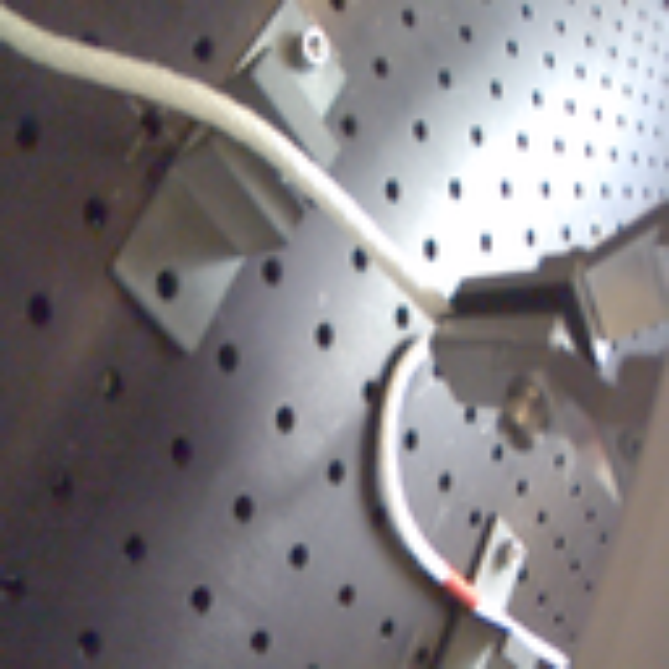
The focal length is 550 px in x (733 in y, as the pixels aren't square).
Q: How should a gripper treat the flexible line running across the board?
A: Grip gently and avoid sharp bends.
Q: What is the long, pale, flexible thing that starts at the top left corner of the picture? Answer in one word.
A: Cable
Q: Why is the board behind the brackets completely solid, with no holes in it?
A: The board isn't solid; it is covered with many small holes.
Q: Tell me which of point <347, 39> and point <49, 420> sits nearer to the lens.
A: point <49, 420>
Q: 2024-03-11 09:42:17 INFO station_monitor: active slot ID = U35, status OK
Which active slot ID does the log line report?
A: The log line reports the active slot ID as U35.
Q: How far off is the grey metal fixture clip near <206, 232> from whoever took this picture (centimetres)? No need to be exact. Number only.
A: 15
